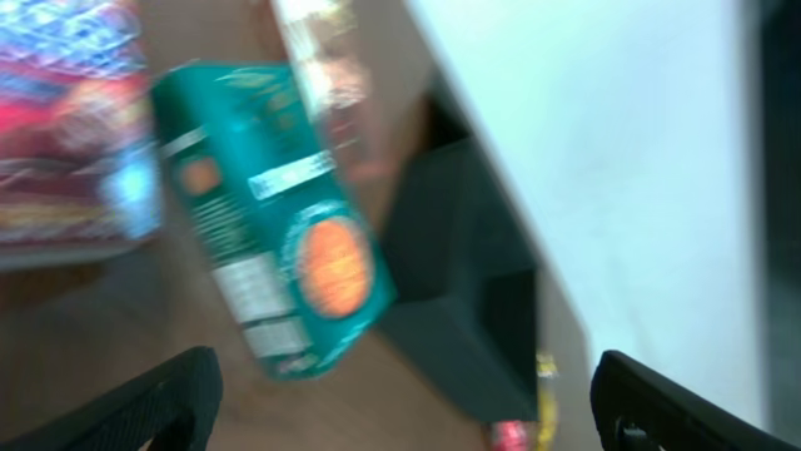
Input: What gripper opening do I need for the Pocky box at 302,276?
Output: Approx. 8.4 cm
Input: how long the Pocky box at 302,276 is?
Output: Approx. 16.2 cm
